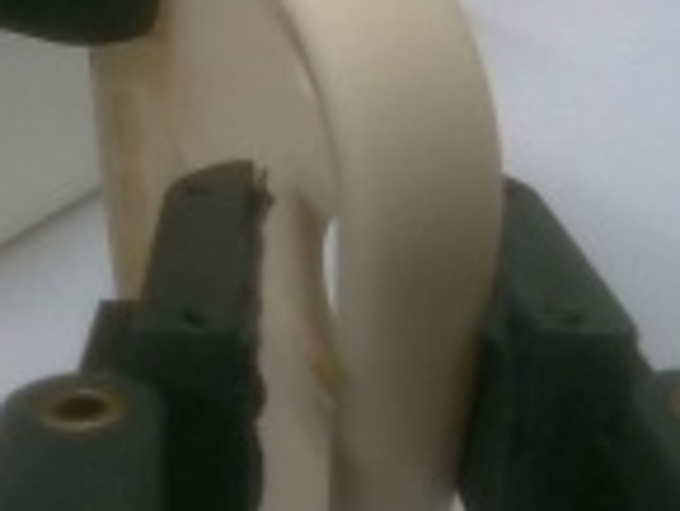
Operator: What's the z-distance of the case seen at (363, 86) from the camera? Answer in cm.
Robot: 7.5 centimetres
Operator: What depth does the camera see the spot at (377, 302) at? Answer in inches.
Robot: 3.1 inches
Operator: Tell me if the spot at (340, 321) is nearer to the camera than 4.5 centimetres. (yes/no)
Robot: no
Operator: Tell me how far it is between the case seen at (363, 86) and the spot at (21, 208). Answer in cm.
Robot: 28.7 centimetres
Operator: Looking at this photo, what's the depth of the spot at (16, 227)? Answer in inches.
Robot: 13.5 inches
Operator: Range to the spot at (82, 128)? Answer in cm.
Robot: 33.7 centimetres
